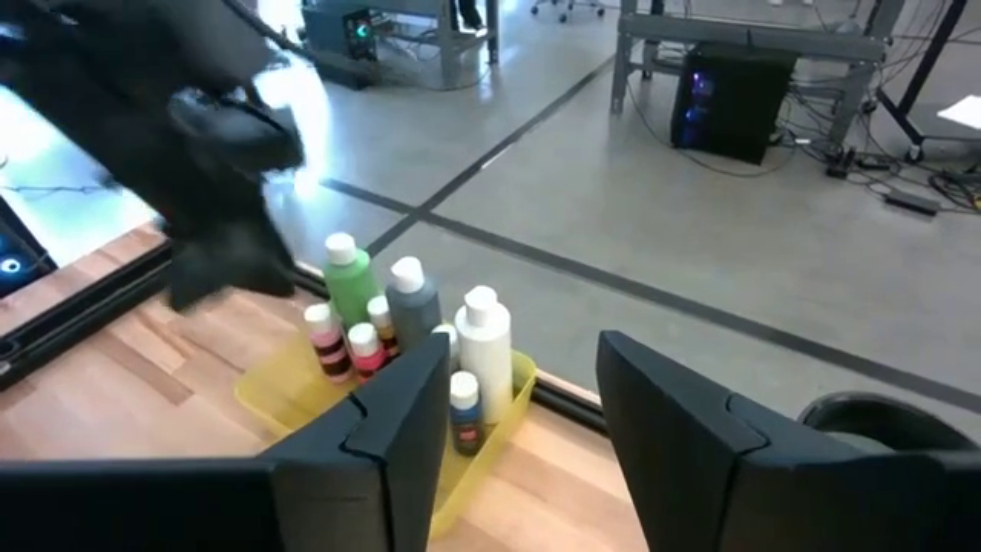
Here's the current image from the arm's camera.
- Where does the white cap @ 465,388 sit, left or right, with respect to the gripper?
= left
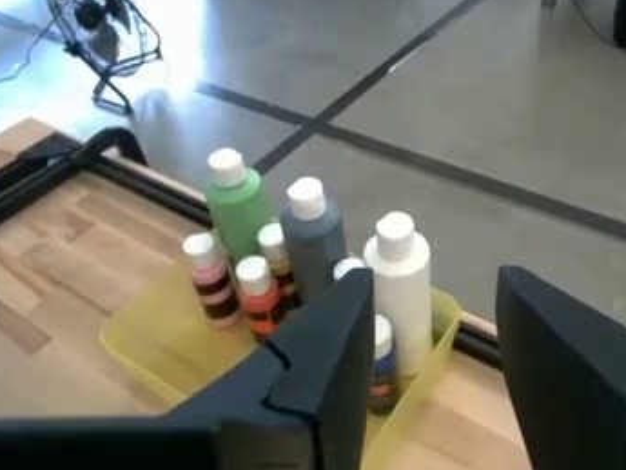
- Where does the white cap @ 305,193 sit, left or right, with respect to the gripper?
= left
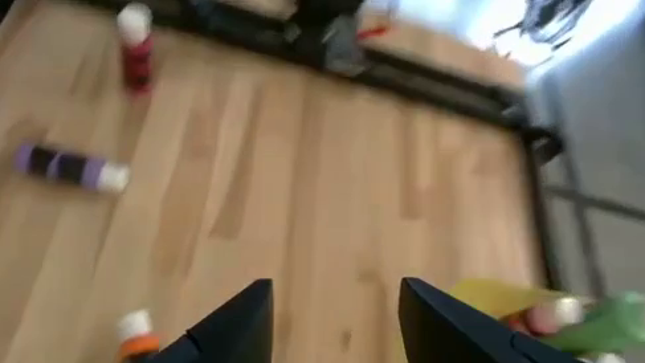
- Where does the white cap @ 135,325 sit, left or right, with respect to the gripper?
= left
